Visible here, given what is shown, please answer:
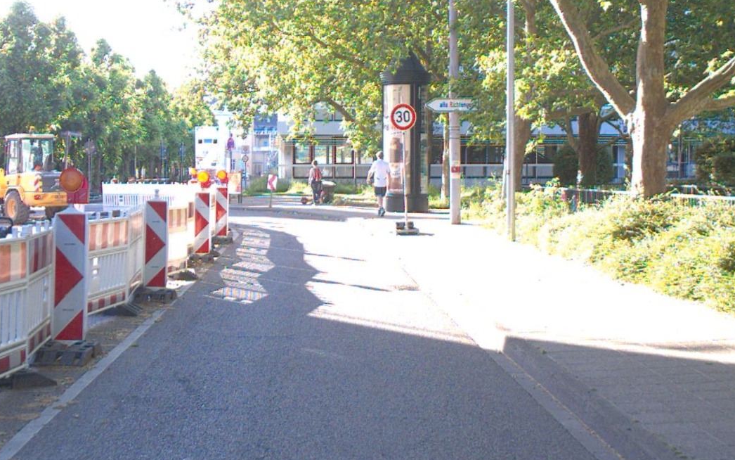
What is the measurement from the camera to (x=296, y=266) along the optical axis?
62.7 feet

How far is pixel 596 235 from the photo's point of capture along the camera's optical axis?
17336 millimetres

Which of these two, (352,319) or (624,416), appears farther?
(352,319)

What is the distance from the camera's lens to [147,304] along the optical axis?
13.4m

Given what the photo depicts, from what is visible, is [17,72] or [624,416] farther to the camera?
[17,72]

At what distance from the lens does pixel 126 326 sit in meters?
11.5

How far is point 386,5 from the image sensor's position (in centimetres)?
3002

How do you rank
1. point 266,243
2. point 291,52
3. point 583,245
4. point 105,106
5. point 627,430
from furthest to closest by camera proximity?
point 105,106 > point 291,52 > point 266,243 > point 583,245 > point 627,430

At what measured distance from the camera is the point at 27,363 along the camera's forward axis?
8138 millimetres

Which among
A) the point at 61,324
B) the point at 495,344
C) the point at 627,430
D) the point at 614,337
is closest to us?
the point at 627,430

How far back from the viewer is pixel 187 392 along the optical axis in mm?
8185

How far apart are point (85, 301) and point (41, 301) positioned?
2.18 meters

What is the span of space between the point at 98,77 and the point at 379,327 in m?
60.8

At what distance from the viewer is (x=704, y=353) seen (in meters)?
9.26

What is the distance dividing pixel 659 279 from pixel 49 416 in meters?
8.82

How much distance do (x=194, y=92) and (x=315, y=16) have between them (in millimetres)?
20584

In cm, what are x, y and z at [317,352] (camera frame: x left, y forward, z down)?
(44, 1010, 103)

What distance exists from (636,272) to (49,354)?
28.0 ft

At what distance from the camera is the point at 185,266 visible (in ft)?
54.5

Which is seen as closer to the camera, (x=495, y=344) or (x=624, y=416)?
(x=624, y=416)

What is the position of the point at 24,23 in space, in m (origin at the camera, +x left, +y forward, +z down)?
(16.76, 54.36, -9.60)

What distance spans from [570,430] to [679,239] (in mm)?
7933

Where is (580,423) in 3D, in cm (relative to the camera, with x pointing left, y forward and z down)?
(-137, 750, 119)
